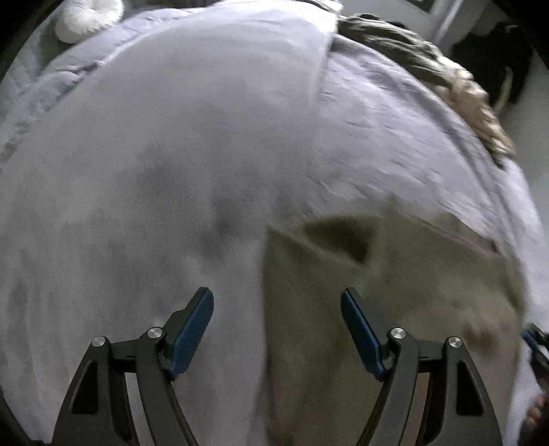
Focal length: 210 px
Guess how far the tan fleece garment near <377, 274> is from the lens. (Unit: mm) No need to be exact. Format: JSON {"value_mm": 153}
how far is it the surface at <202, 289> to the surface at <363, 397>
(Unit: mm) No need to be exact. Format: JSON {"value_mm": 144}
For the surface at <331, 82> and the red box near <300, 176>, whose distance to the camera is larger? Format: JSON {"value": null}
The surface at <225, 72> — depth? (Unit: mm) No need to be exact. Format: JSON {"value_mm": 208}
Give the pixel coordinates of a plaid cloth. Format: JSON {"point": null}
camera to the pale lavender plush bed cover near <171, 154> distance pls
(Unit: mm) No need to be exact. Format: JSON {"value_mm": 142}
